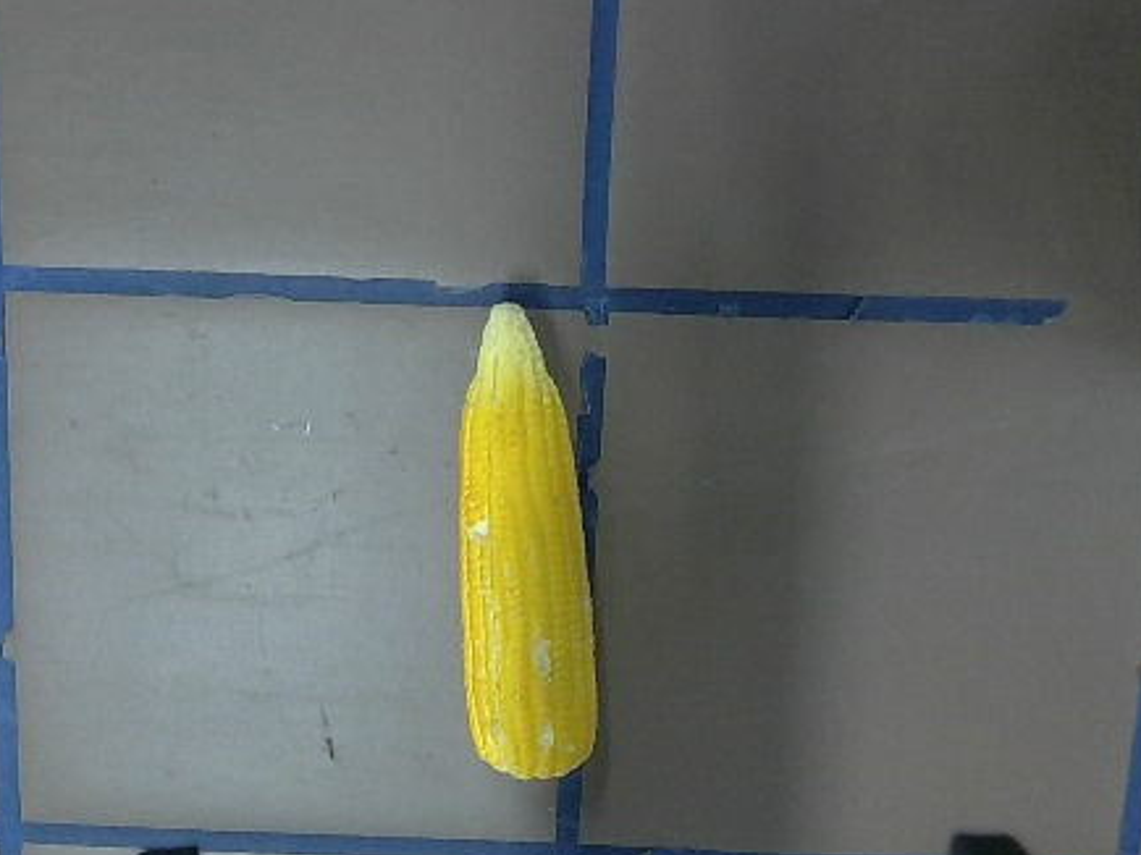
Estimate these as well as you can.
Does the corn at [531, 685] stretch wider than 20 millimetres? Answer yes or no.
yes
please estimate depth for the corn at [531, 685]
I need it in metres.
roughly 0.455 metres
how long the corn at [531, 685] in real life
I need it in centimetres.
roughly 18.2 centimetres
